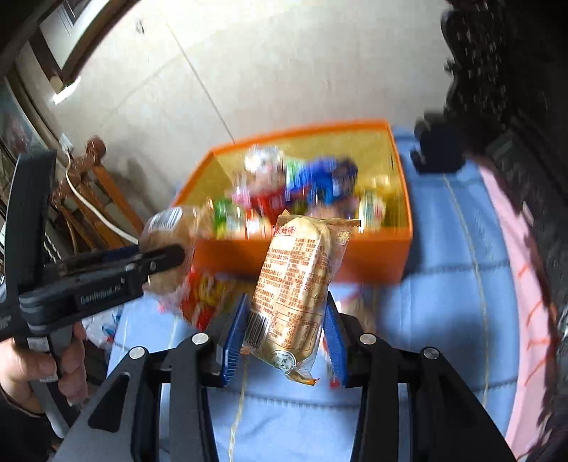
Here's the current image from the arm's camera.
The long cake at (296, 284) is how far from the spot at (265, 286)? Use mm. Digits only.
18
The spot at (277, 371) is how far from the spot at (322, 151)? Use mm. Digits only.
331
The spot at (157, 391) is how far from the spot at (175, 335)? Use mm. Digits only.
299
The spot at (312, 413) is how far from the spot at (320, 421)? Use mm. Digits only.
14
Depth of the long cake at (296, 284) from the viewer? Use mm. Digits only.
98
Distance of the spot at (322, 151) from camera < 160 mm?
No.
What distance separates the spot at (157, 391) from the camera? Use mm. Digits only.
56
